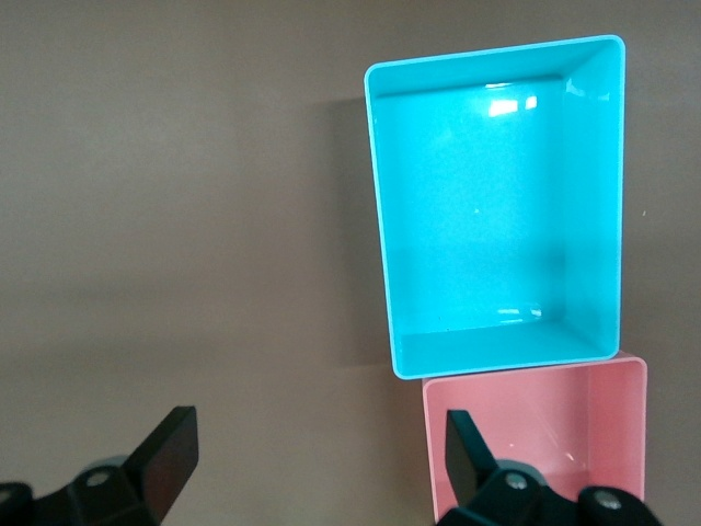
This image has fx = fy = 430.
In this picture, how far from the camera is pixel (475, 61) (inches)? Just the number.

16.2

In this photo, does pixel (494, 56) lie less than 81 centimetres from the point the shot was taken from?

Yes

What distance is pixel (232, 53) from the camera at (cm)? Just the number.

48.8

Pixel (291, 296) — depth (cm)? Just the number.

54.7

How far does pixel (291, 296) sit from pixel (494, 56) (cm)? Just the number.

35.2

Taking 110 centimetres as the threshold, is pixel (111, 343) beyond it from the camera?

No

